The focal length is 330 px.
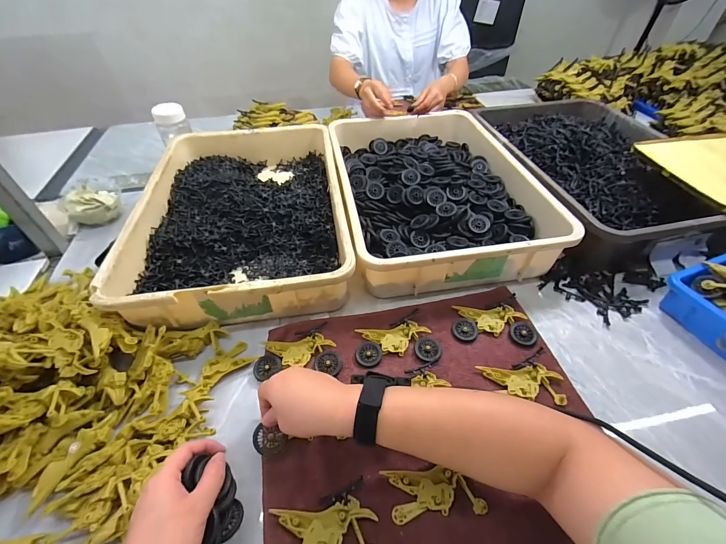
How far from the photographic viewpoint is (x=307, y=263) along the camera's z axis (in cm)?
58.6

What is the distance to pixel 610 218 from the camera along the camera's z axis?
0.64m

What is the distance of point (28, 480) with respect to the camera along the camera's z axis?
36.7 cm

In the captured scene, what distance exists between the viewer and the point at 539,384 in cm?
43.4

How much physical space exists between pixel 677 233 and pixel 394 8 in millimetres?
1001

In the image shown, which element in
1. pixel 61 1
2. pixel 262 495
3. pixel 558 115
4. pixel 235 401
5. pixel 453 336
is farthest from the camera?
pixel 61 1

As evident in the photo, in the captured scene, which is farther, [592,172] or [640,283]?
[592,172]

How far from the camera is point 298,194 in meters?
0.66

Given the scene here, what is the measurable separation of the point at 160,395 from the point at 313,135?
644 millimetres

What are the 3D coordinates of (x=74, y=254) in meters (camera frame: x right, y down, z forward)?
(-0.548, -0.034, 0.628)

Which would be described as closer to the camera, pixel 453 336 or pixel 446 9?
pixel 453 336

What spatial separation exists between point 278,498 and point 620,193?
31.58 inches

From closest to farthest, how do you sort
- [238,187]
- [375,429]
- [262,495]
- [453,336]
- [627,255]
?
1. [375,429]
2. [262,495]
3. [453,336]
4. [627,255]
5. [238,187]

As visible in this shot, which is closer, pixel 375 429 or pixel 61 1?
pixel 375 429

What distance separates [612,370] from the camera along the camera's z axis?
17.91 inches

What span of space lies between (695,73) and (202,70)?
7.589 ft

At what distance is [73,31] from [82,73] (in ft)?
0.62

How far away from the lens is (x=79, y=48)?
1758 mm

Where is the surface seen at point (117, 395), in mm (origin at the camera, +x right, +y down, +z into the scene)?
(-304, 153, 409)

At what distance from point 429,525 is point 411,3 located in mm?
1302

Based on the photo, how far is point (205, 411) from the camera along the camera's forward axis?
0.42 m

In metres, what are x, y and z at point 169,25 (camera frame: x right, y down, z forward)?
(-1.074, -1.366, 1.835)

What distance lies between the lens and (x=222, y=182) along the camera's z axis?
66.6cm
